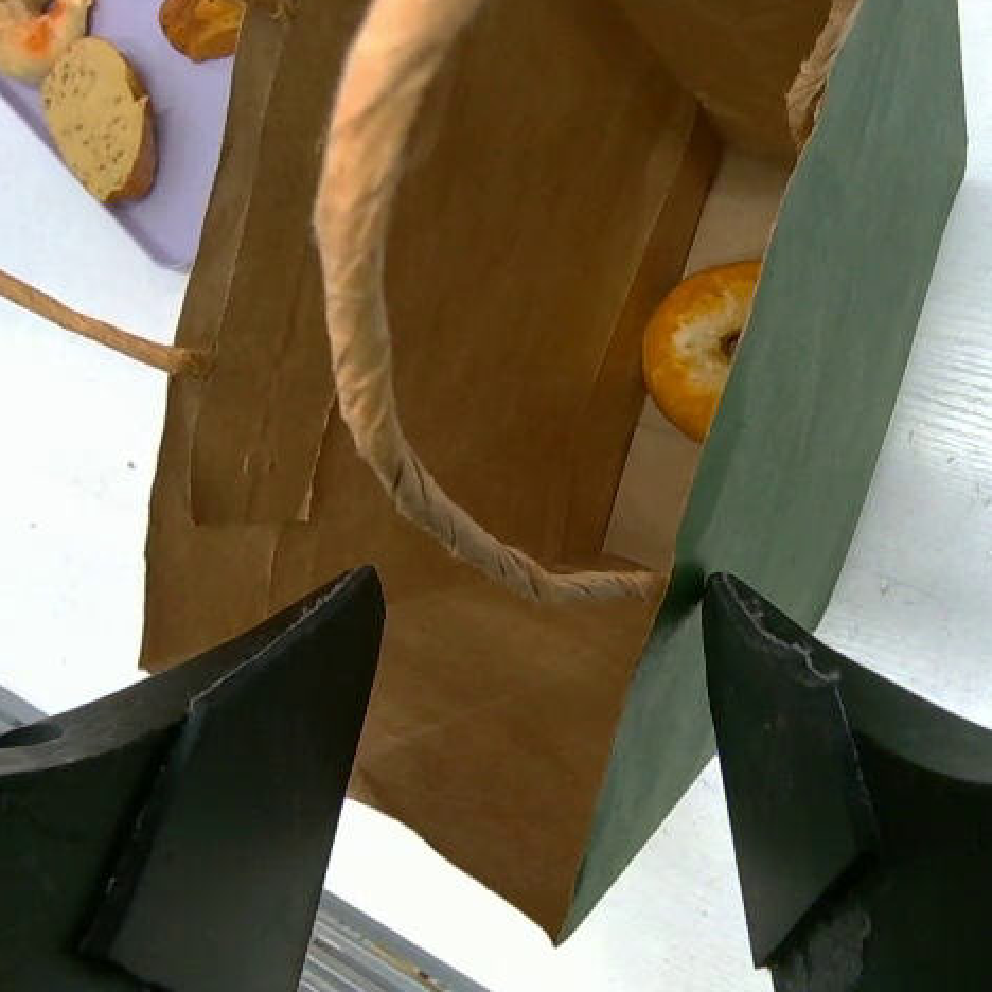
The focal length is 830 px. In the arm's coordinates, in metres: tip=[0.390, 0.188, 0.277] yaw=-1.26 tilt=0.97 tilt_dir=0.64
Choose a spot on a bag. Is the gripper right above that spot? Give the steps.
Bag: pixel (480, 293)
Spot straight below the gripper: (803, 539)
Offset right in the picture: about -0.060 m
Offset up in the picture: about 0.077 m
Picture right, in the arm's axes = (cos(yaw), sin(yaw)) = (cos(-1.26), sin(-1.26)) = (0.306, -0.952)
Picture up, in the arm's axes = (-sin(yaw), cos(yaw)) = (0.952, 0.306)
Move = offset right * picture right + offset up * picture up = -0.060 * (0.306, -0.952) + 0.077 * (0.952, 0.306) = (0.055, 0.081) m
Target = tip + move = (0.390, 0.188) + (0.055, 0.081) = (0.445, 0.269) m
Distance to move = sqrt(0.055^2 + 0.081^2) = 0.098 m
Lined up (within 0.02 m)? 0.098 >= 0.02, so no
